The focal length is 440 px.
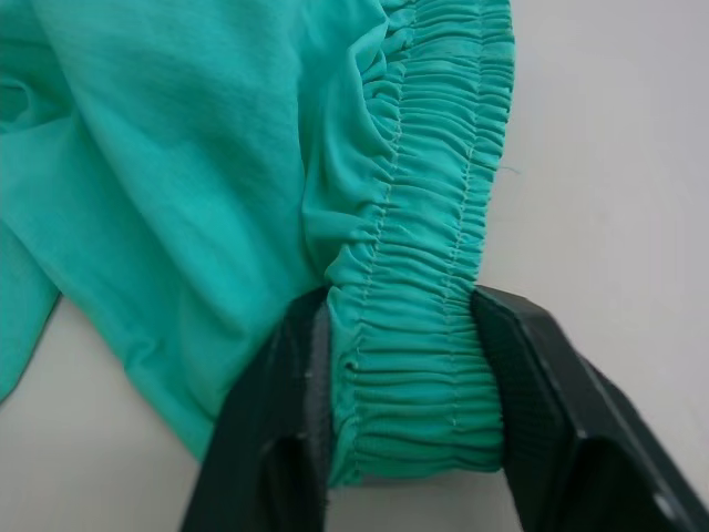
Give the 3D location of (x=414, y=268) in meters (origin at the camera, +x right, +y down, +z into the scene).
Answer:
(0.012, 0.001, 0.089)

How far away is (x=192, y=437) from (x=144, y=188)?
5.1 cm

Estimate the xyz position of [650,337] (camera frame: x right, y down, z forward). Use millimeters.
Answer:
(64, 16, 93)

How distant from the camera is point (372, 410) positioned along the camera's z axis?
77mm

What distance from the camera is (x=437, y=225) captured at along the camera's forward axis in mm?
93

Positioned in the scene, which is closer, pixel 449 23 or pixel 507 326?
pixel 507 326

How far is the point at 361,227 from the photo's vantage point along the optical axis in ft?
0.302

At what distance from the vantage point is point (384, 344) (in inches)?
3.22

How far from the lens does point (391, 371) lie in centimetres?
8.0

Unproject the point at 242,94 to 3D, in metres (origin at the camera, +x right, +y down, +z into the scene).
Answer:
(-0.024, -0.036, 0.091)

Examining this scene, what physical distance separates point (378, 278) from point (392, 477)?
0.037m

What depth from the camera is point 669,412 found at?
87mm

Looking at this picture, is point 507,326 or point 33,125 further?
point 33,125

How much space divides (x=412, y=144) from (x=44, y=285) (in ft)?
0.317

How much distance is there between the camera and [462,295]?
89 millimetres

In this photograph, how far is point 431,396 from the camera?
0.078 m

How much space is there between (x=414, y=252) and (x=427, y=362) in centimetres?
2.3

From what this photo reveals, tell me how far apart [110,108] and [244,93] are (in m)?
0.027

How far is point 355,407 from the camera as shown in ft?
0.254
